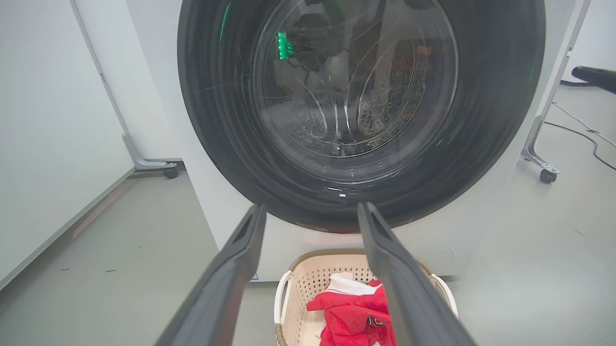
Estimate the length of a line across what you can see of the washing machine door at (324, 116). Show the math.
True size ~ 45.7 cm
Endpoints: (189, 116), (524, 116)
Apparent size = 524 - 189 = 335 px
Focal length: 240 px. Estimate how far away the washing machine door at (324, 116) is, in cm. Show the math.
Depth = focal length * true size / apparent size = 240 * 45.7 / 335 = 32.7 cm
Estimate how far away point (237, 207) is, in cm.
45.0
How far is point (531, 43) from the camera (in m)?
0.26
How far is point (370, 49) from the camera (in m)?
0.34
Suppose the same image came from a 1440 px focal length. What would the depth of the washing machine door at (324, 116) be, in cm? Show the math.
Depth = focal length * true size / apparent size = 1440 * 45.7 / 335 = 196.4 cm
